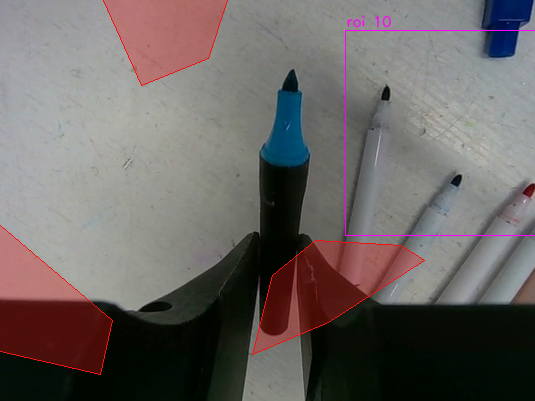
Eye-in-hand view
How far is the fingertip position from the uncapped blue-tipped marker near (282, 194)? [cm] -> Approximately 4.3 centimeters.
